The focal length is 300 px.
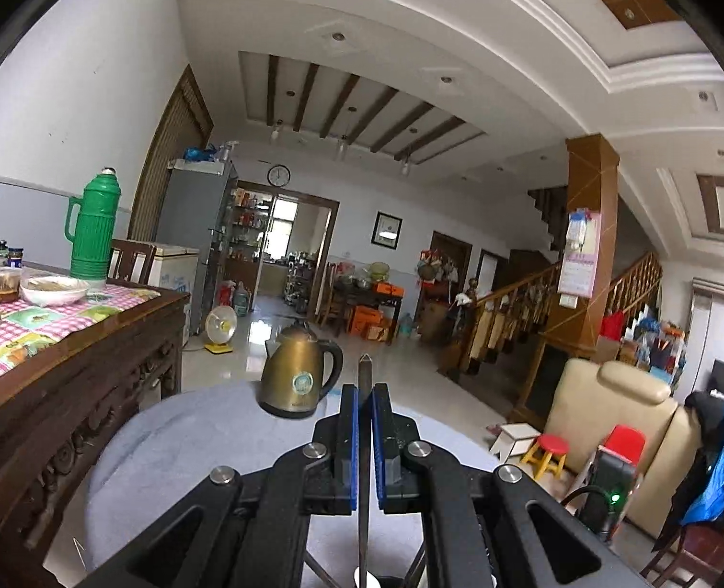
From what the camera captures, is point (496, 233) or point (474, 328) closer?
point (474, 328)

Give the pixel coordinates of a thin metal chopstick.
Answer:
(363,462)

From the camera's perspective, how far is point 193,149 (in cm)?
230.0

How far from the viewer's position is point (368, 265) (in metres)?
4.932

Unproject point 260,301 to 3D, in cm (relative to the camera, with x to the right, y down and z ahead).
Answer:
(-172.2, 11.9, 481.6)

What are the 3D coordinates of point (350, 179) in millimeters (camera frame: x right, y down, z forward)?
(-179, -1924, 4665)

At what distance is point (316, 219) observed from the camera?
4.830 meters

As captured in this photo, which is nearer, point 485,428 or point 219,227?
point 485,428

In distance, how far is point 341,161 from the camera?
4.492 m

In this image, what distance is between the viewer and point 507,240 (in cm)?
557.0

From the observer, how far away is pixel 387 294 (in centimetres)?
430.9

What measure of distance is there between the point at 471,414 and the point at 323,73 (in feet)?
11.377

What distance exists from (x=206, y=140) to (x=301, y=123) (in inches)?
51.57

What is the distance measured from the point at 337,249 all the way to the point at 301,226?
2.448 ft

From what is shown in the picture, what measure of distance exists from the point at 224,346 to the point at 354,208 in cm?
317.9

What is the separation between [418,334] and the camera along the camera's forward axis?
16.757 feet

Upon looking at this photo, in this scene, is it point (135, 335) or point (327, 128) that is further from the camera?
point (327, 128)

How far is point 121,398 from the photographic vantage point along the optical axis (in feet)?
1.333
